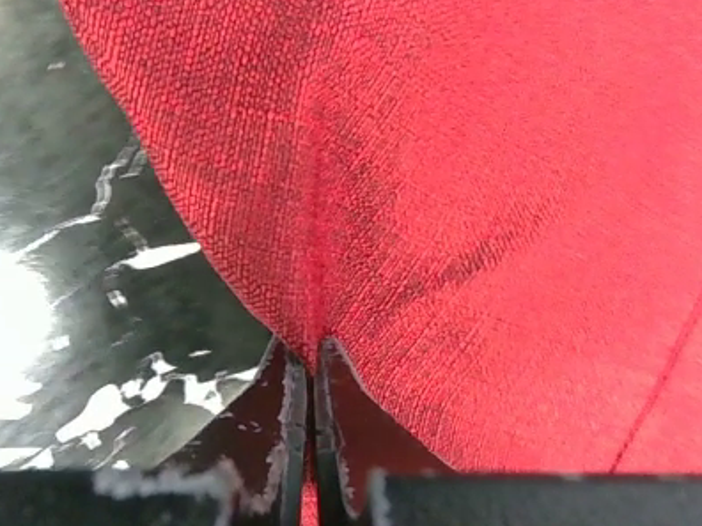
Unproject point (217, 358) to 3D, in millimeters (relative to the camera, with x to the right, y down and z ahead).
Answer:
(-29, 21, 148)

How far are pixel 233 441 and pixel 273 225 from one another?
0.044 metres

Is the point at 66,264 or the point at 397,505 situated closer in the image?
the point at 397,505

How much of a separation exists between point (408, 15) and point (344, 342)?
2.42 inches

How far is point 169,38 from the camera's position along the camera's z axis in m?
0.111

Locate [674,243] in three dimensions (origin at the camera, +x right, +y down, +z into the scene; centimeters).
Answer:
(7.3, -0.4, 16.0)

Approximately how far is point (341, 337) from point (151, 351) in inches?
1.60

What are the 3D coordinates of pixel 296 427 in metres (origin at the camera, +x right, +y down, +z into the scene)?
(-0.007, 0.023, 0.095)

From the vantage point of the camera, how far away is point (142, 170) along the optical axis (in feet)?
0.432

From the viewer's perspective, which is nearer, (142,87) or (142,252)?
(142,87)

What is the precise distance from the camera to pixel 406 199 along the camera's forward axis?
0.132 metres

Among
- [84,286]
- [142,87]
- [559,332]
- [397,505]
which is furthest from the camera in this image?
[559,332]

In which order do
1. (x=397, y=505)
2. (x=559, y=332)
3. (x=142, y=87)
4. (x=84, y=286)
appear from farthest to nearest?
1. (x=559, y=332)
2. (x=84, y=286)
3. (x=142, y=87)
4. (x=397, y=505)

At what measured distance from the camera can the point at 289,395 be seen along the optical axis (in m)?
0.107

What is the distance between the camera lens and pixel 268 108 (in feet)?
0.381

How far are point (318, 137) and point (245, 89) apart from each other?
15 millimetres

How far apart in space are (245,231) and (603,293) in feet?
0.276

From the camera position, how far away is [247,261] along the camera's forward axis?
120mm

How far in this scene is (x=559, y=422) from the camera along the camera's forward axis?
16.3 cm

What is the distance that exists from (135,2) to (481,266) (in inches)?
3.22

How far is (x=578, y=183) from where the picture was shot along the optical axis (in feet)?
0.481

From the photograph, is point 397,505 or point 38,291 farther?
point 38,291

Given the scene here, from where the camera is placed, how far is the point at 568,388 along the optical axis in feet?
0.527
